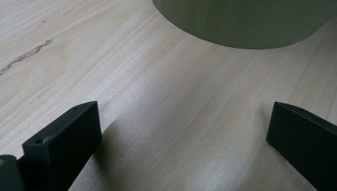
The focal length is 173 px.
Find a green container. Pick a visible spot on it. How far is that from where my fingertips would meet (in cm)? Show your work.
Where the fingertips would meet: at (183, 106), depth: about 11.4 cm
Green container: at (247, 19), depth: about 10.3 cm
Forward = object depth - fingertip depth = 10.3 - 11.4 = -1.1 cm
Right of the fingertips: about 3.8 cm
Down from the fingertips: about -5.3 cm
Distance = sqrt(forward^2 + right^2 + down^2) = sqrt((-1.1)^2 + 3.8^2 + (-5.3)^2) = 6.6 cm
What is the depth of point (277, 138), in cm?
8.1
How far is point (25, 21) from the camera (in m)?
0.139
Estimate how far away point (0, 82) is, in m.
0.113
